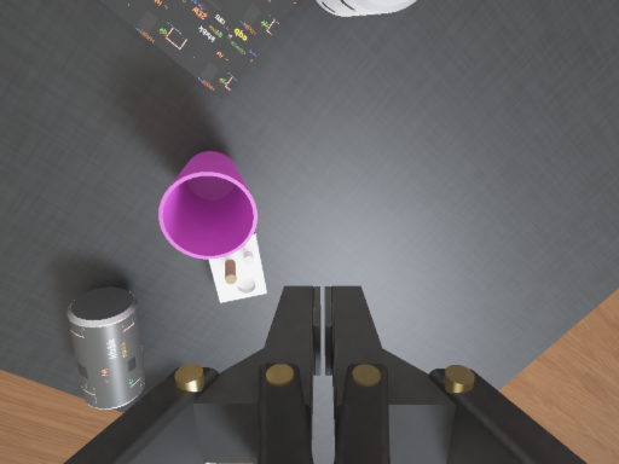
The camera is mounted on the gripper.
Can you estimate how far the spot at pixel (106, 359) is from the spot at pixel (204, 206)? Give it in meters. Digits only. 0.187
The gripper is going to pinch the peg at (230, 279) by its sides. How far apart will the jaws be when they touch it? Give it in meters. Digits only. 0.012
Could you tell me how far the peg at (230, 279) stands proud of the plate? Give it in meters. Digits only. 0.032
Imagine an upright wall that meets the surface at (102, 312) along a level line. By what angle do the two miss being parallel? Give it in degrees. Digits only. 0
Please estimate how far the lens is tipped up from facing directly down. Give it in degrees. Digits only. 29
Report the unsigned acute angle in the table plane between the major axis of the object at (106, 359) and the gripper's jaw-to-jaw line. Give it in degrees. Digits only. 83
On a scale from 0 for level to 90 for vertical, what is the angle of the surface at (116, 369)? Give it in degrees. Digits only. 24
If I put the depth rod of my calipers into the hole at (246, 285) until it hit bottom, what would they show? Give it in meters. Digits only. 0.008
